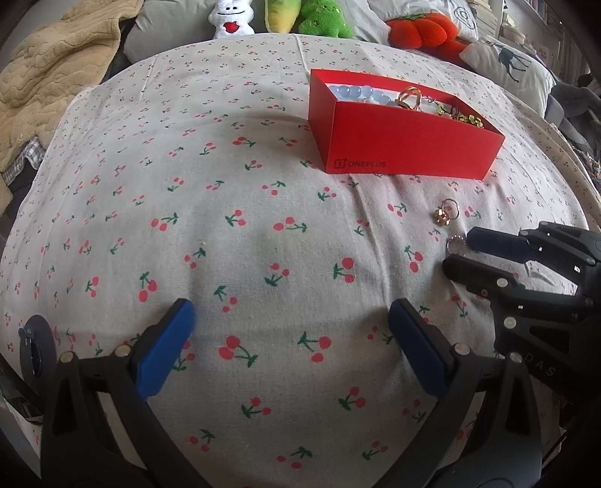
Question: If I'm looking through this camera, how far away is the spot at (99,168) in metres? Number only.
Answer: 0.173

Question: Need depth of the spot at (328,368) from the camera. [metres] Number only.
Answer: 0.087

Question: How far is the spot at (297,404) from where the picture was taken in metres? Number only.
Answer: 0.077

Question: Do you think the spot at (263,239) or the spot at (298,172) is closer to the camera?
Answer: spot at (263,239)

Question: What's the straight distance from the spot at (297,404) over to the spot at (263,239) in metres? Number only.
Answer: 0.087

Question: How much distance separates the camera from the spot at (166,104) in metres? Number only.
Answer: 0.242

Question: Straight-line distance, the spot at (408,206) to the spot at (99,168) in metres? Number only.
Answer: 0.289

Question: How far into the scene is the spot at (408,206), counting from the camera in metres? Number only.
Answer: 0.150

